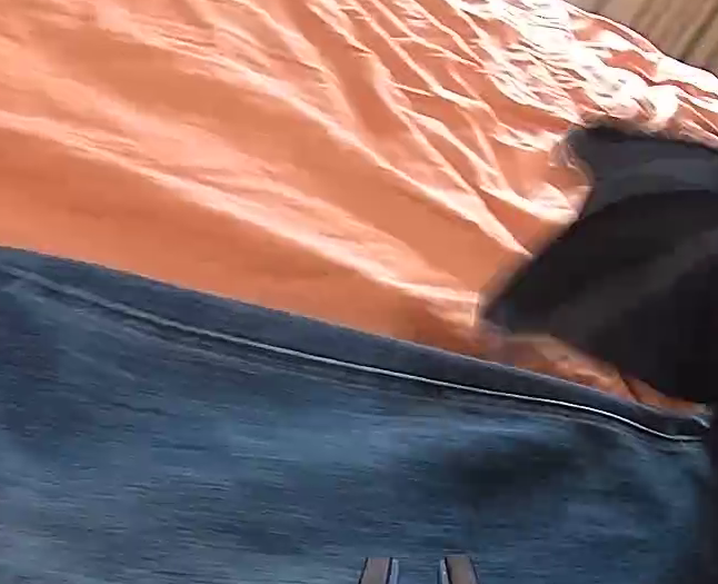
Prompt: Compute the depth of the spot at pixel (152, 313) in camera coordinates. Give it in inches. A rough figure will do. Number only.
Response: 13

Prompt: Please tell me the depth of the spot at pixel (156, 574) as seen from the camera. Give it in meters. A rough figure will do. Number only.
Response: 0.26

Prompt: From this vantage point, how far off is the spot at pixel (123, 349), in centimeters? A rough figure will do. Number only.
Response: 32

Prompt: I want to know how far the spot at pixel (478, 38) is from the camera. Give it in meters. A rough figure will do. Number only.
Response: 0.78

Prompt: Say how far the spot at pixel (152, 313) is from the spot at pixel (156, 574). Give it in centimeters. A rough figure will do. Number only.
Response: 11

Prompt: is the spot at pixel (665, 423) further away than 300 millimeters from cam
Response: yes

